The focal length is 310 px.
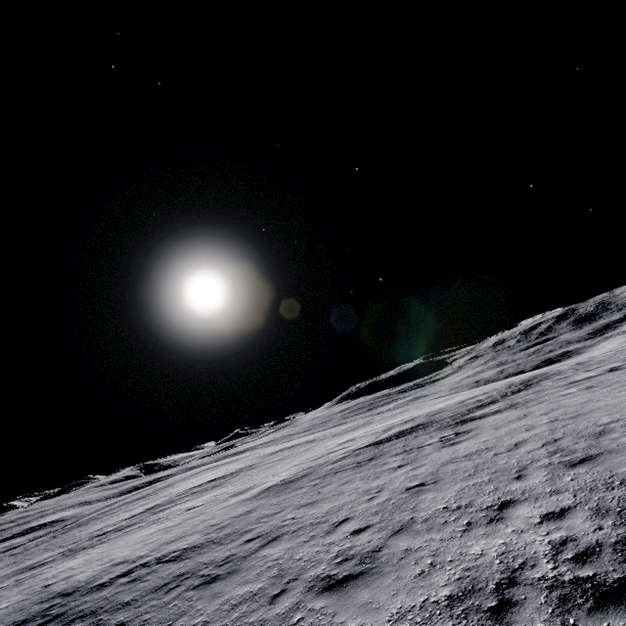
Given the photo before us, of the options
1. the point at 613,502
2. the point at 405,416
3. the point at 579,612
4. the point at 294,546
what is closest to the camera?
the point at 579,612

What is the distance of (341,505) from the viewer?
32.1 feet

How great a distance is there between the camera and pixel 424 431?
17.0m

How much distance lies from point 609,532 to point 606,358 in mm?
22515

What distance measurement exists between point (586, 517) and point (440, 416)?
16658 mm

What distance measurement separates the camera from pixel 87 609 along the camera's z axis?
9.05 meters

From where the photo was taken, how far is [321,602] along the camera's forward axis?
5375mm

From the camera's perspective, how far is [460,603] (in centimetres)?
422

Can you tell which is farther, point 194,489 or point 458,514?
point 194,489

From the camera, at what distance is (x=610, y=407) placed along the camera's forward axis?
9.80m

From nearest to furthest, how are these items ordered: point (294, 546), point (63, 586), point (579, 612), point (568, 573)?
point (579, 612), point (568, 573), point (294, 546), point (63, 586)

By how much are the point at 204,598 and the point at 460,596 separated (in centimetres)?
581

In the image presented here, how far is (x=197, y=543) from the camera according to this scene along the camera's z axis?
37.7ft

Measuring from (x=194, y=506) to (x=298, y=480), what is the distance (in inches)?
357

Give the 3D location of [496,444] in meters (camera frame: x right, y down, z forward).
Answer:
(5.98, 4.29, 10.20)

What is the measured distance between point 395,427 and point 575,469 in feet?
55.5

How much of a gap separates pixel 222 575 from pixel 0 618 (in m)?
10.9

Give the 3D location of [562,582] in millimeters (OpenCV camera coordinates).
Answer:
(3149, 3395, 3943)

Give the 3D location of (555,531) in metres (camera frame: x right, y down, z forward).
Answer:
(3.82, 3.45, 4.94)

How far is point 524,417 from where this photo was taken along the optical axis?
12.4 m

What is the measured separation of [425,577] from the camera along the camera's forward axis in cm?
498

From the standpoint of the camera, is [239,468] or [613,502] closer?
[613,502]

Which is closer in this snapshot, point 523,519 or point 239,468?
point 523,519
